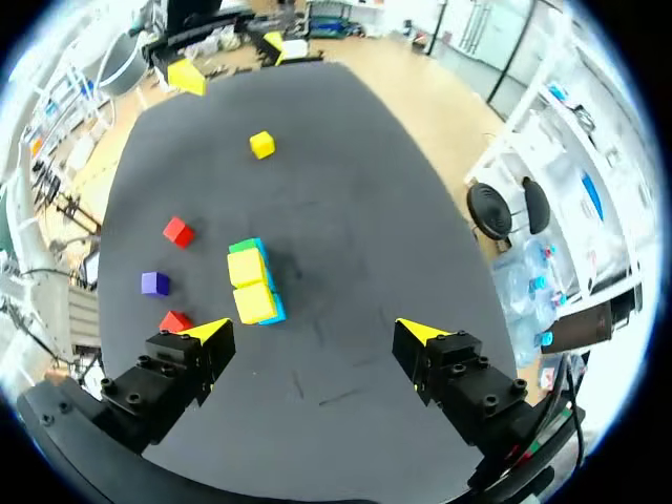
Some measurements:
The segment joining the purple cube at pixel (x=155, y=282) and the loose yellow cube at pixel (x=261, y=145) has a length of 267 mm.
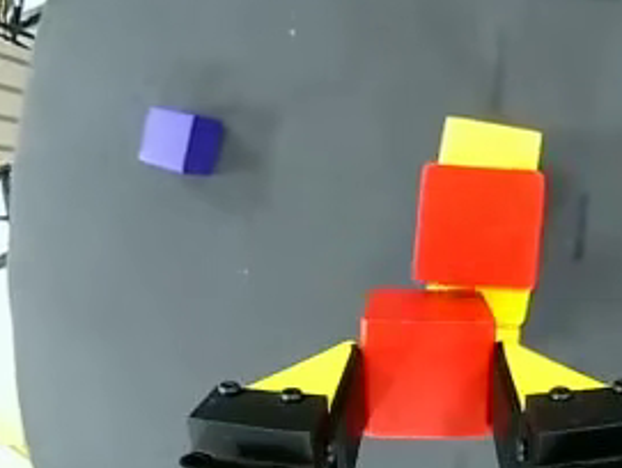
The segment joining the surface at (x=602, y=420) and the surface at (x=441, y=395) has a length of 41 mm.
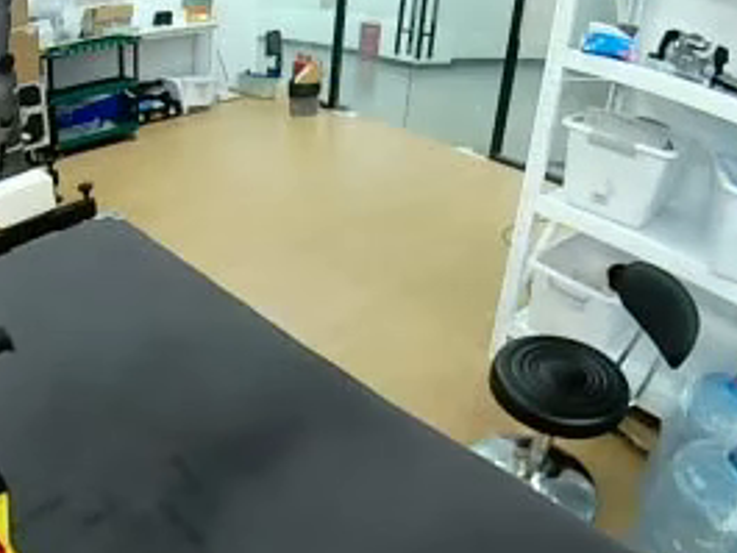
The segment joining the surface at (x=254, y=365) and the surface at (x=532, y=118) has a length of 3187 mm.
